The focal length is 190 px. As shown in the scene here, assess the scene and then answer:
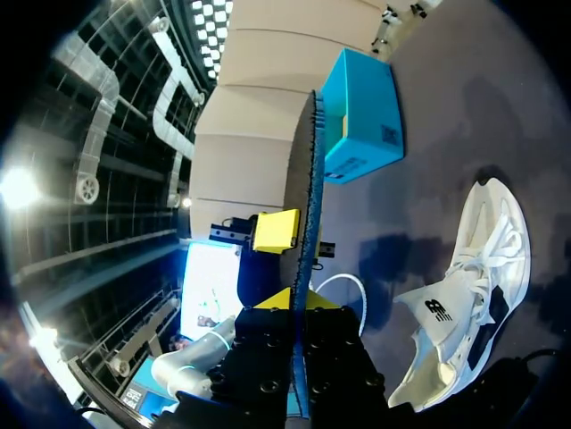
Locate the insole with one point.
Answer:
[310, 206]

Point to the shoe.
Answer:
(468, 295)

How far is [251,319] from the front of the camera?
0.260 ft

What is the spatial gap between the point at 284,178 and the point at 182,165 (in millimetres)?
6167

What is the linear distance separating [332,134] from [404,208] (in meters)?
0.481

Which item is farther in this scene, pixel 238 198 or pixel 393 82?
pixel 238 198

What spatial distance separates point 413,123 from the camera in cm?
30.1

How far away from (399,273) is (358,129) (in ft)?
0.975

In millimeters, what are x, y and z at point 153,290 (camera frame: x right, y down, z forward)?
(-5058, 2435, 4776)

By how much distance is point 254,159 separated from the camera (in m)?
1.730

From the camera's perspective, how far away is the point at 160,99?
3.653 meters

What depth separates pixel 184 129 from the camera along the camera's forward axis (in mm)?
5440

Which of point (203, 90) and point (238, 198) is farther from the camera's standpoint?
point (203, 90)

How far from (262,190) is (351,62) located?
5.212 ft

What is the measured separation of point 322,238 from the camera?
34.07 inches

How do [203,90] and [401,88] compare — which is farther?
[203,90]

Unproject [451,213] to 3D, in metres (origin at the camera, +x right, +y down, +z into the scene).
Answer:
(0.237, -0.011, 0.220)

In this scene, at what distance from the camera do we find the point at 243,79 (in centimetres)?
168.4

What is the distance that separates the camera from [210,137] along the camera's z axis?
159.3 centimetres
